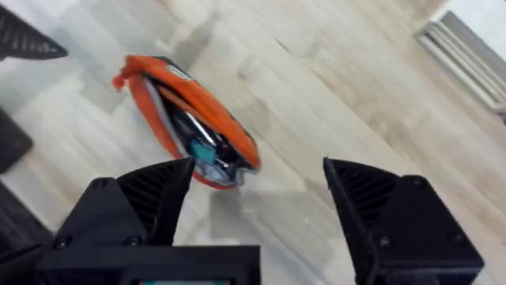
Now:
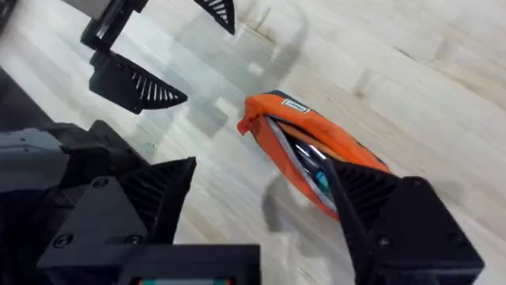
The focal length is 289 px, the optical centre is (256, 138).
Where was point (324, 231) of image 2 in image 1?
[192, 197]
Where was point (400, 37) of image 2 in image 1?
[282, 32]
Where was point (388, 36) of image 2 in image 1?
[272, 29]
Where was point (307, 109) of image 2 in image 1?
[190, 78]
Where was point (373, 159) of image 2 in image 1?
[241, 132]
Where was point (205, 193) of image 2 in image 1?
[72, 152]
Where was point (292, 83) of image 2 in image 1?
[182, 54]
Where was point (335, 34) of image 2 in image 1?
[228, 16]
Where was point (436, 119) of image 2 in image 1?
[299, 106]
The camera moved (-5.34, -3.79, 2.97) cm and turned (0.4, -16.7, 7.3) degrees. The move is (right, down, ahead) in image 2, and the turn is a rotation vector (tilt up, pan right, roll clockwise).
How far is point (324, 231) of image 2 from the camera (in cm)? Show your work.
In image 1: (192, 197)
Lens distortion: small
Without the rotation = (192, 197) rotated by (-0.4, 16.7, -7.3) degrees = (285, 200)
Shift in x = 285 - 324 = -39 px
Pixels from centre = 285 - 256 = 29 px
Depth = (focal length · move right - pixels from centre · move ahead) / shift = (289 · (-5.34) - 29 · 2.97) / (-39) = (-1543.26 - 86.13) / (-39) = -1629.39 / (-39) = 41.8 cm
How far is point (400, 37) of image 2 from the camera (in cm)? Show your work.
In image 1: (282, 32)
Lens distortion: small
Without the rotation = (282, 32) rotated by (-0.4, 16.7, -7.3) degrees = (356, 19)
Shift in x = 356 - 400 = -44 px
Pixels from centre = 356 - 256 = 100 px
Depth = (focal length · move right - pixels from centre · move ahead) / shift = (289 · (-5.34) - 100 · 2.97) / (-44) = (-1543.26 - 297) / (-44) = -1840.26 / (-44) = 41.8 cm
